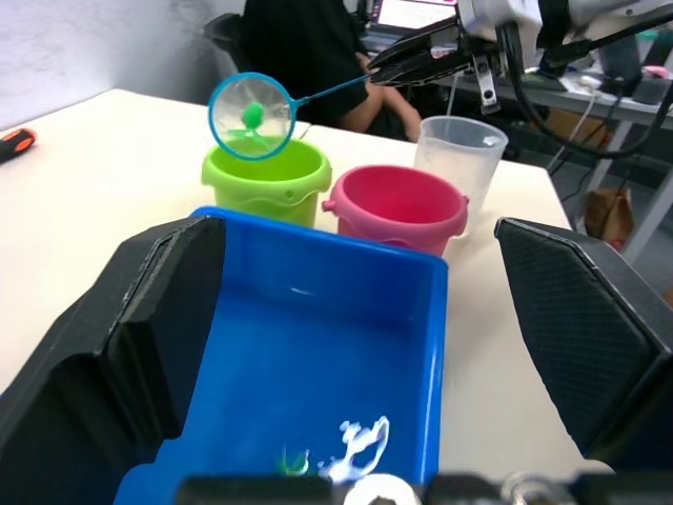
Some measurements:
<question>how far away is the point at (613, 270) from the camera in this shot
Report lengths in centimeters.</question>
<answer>The camera is 6.5 cm from the point at (613, 270).</answer>
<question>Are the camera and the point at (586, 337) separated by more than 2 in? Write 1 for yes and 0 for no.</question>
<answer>1</answer>
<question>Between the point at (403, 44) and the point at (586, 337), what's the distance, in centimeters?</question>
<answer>Roughly 28.8 cm in a straight line.</answer>
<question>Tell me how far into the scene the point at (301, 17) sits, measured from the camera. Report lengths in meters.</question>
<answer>It's 0.880 m away.</answer>
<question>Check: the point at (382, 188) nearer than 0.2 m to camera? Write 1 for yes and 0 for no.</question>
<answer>0</answer>
